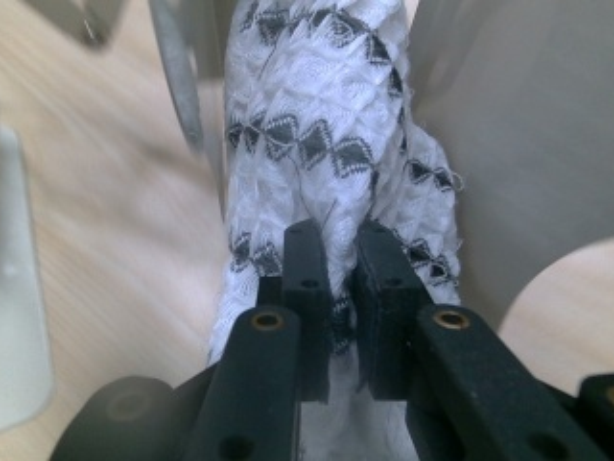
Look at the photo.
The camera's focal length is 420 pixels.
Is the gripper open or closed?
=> The gripper is nearly closed, with only a narrow gap between its fingertips.
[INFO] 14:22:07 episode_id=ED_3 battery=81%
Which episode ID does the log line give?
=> The episode ID is ED_3.
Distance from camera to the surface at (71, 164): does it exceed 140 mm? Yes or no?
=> yes
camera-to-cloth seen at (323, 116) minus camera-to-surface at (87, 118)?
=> -98 mm
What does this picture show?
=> It shows a black robot gripper at a white textured cloth with dark diamond patterns, above a light wood-grain surface.
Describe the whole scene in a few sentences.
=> A black two-fingered gripper reaches in from the bottom of the view toward a bunched-up white cloth with bands of dark diamond shapes. Smooth grey surfaces stand on either side of the cloth, and a light wood-grain surface shows to the left and at the lower right. Part of a pale object with a rounded corner is visible at the left edge.
